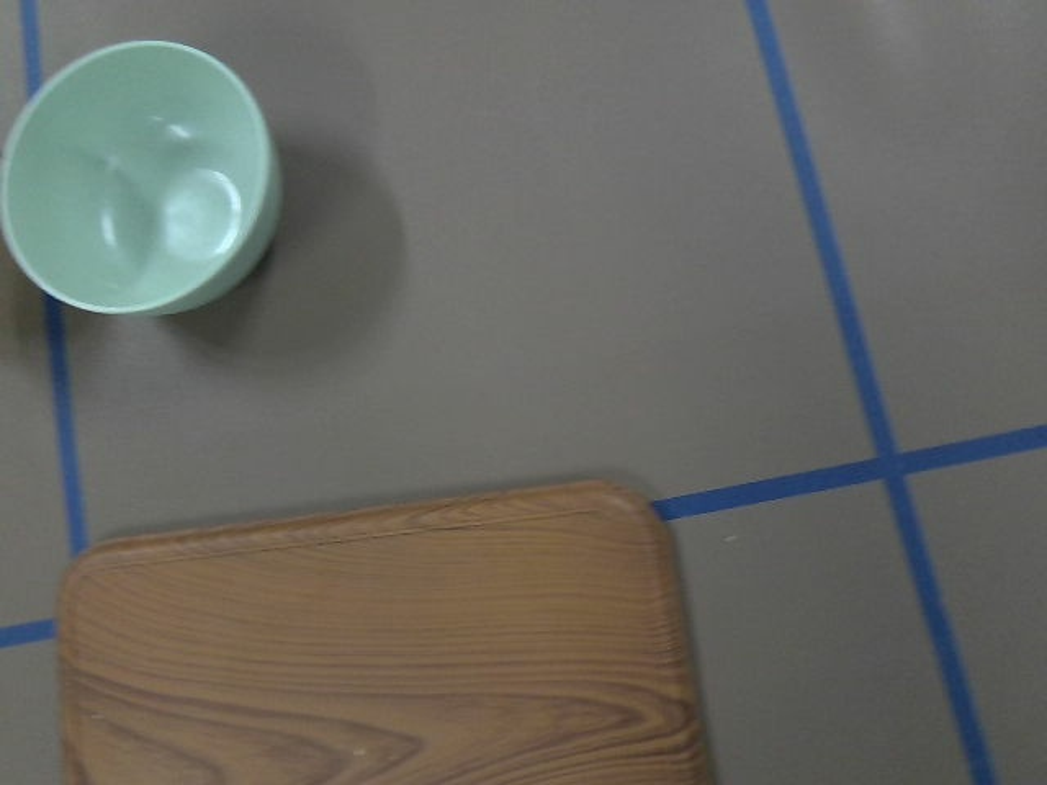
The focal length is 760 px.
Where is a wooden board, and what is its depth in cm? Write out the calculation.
Location: (485, 638)
Opposite edges: (61, 633), (683, 633)
Apparent size = 683 - 61 = 622 px
True size ~ 30.5 cm
Depth = focal length * true size / apparent size = 760 * 30.5 / 622 = 37.3 cm
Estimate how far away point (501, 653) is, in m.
0.352
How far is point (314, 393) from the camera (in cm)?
39.2
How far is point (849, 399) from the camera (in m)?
0.358
